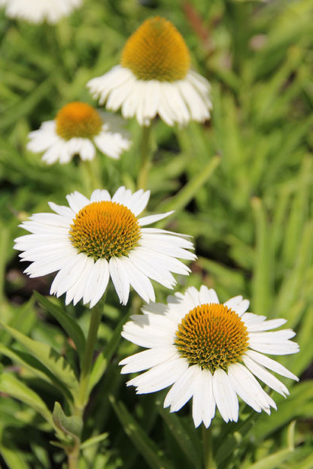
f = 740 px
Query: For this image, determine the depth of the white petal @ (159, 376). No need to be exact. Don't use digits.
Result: Thirteen inches
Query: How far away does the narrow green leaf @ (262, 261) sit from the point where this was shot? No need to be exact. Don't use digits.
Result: Twenty-one inches
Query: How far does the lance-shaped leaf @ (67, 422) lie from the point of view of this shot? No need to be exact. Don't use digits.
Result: Fifteen inches
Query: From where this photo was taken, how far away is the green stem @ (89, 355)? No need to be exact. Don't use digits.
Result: Fifteen inches
